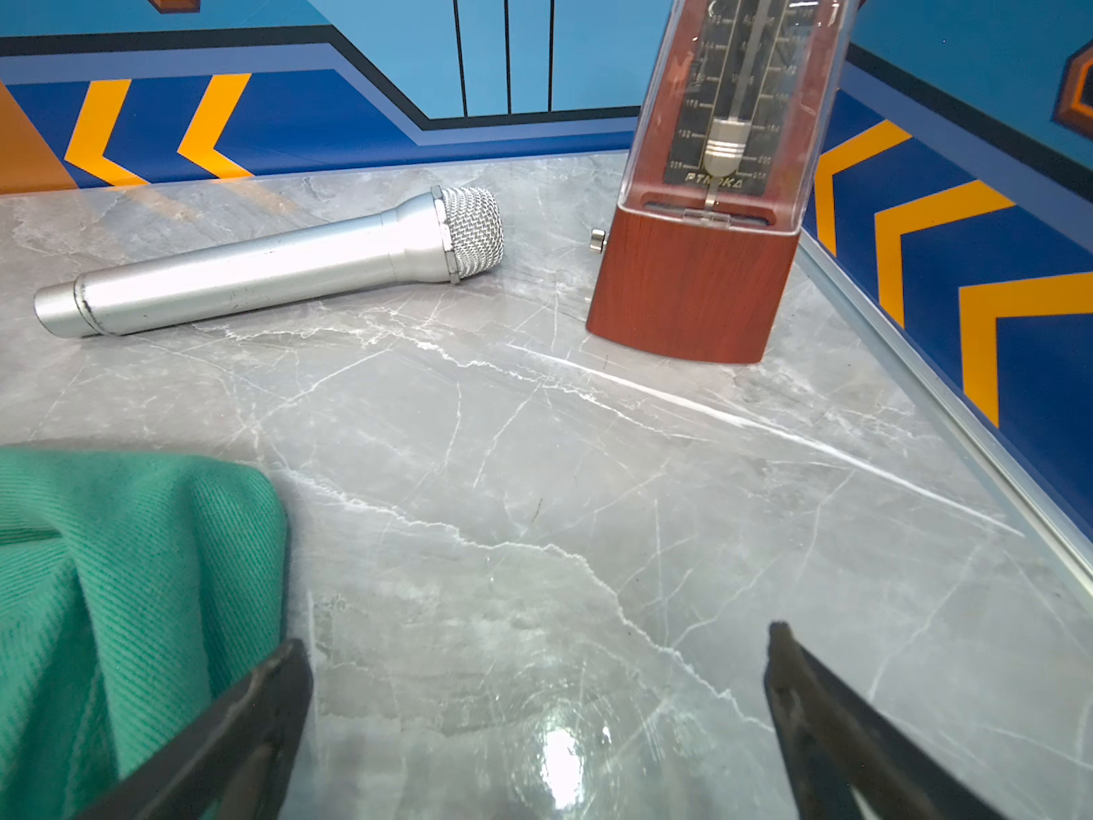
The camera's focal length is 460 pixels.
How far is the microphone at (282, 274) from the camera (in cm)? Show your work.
Physical size: about 23.3 cm
Opposite edges: (52, 332), (500, 221)
Size in pixels = sqrt((500 - 52)^2 + (332 - 221)^2) = 462 px
Depth = focal length * physical size / size in pixels = 460 * 23.3 / 462 = 23.2 cm
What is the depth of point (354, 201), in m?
0.336
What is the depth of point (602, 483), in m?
0.199
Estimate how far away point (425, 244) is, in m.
0.246
